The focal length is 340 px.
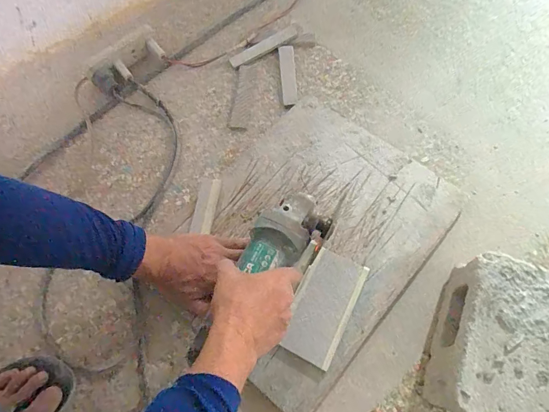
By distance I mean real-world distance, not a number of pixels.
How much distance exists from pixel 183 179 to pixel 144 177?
73mm

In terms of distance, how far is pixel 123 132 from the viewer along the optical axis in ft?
2.100

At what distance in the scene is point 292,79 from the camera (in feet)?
2.199

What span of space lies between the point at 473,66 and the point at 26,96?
88.9 centimetres

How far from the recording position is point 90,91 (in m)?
0.675

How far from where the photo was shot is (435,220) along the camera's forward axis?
20.82 inches

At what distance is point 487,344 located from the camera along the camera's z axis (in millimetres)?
390

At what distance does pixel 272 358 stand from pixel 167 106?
48.8cm

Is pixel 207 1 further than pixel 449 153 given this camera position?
Yes

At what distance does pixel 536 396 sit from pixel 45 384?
60.0cm

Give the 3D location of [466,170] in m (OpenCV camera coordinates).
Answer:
(0.329, -0.062, 0.590)

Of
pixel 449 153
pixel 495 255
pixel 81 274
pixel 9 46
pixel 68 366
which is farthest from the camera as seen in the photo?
pixel 9 46

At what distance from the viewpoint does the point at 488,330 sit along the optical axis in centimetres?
39.5

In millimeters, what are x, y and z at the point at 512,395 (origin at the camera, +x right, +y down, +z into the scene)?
(255, 203, 371)

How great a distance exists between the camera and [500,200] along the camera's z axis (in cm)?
56.6

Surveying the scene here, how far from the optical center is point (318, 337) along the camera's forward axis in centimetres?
45.9

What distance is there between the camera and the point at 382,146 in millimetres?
586

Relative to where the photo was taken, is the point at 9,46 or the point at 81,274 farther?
the point at 9,46

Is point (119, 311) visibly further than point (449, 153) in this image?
No

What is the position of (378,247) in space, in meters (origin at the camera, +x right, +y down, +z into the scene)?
(0.156, 0.062, 0.515)

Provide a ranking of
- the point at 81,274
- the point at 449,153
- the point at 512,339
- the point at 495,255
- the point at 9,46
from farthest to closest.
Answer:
the point at 9,46 > the point at 449,153 > the point at 81,274 > the point at 495,255 > the point at 512,339

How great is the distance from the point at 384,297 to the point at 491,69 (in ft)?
1.662

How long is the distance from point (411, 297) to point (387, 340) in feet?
0.235
